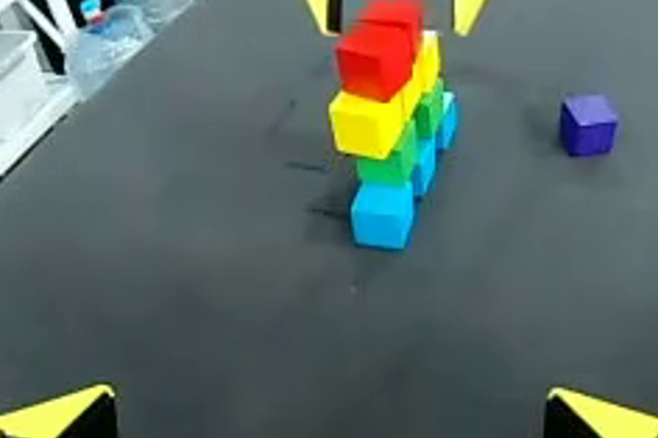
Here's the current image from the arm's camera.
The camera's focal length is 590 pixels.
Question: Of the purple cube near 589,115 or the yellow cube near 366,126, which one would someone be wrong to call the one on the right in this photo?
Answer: the yellow cube

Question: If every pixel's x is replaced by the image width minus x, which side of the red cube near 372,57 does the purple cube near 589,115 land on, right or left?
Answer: left

